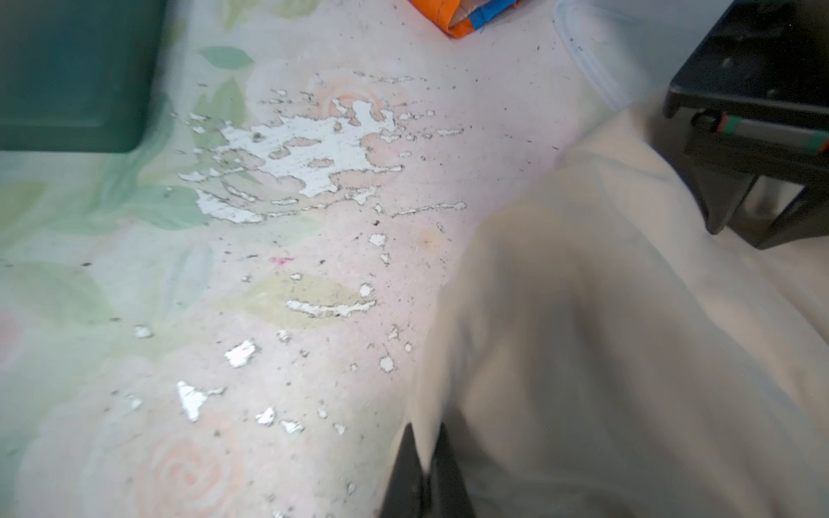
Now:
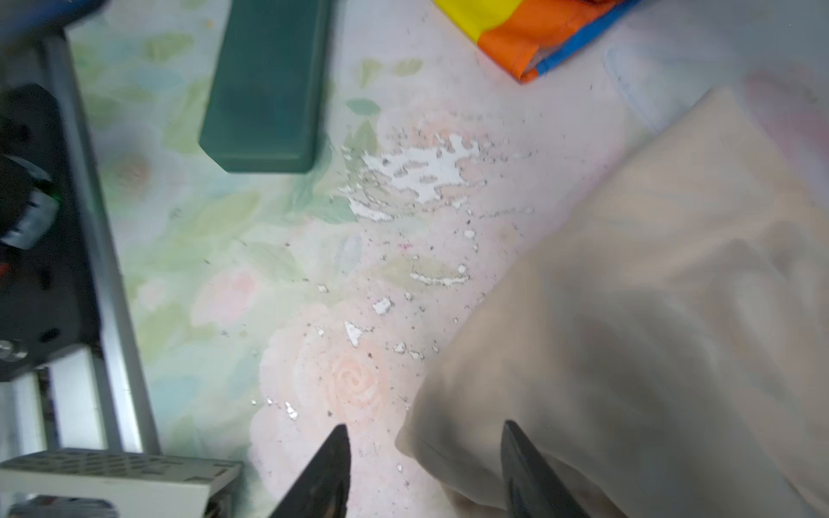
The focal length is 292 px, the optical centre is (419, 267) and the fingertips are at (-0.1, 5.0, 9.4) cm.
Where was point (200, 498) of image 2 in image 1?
out of view
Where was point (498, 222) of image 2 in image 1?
[418, 222]
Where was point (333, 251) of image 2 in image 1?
[165, 272]
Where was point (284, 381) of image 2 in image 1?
[64, 492]
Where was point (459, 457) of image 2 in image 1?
out of view
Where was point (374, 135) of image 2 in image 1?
[242, 99]
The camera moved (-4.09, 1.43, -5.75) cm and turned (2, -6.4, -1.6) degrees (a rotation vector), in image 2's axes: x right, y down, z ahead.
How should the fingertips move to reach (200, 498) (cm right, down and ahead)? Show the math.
Match in image 1: out of view, so can't triangulate
Depth ≈ 13.6 cm
Right of the camera ≈ -10.3 cm
Down from the camera ≈ 10.1 cm
Offset = (right, down, depth) - fingertips = (-10.3, 10.1, 13.6) - (-0.1, 5.0, 9.4) = (-10.2, 5.1, 4.2) cm
Between the fingers? no
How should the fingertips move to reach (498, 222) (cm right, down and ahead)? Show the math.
Match in image 1: (418, 222)
Lens distortion: small
With the camera's turn undone = (418, 222) rotated by (-2, 6.4, 1.6) degrees = (452, 233)
Shift in x = 452 - 498 = -46 px
Pixels from centre = 452 - 419 = 33 px
Depth = (focal length × move right - pixels from centre × move ahead) / shift = (292 × (-4.09) - 33 × (-5.75)) / (-46) = (-1194.28 - (-189.75)) / (-46) = -1004.53 / (-46) = 21.8 cm
Right of the camera = (x - centre x) × depth / focal length = (498 - 419) × 21.8 / 292 = 5.9 cm
Down from the camera = (y - centre y) × depth / focal length = (222 - 267) × 21.8 / 292 = -3.4 cm
Offset = (right, down, depth) - fingertips = (5.9, -3.4, 21.8) - (-0.1, 5.0, 9.4) = (6.0, -8.4, 12.4) cm
Between the fingers? no
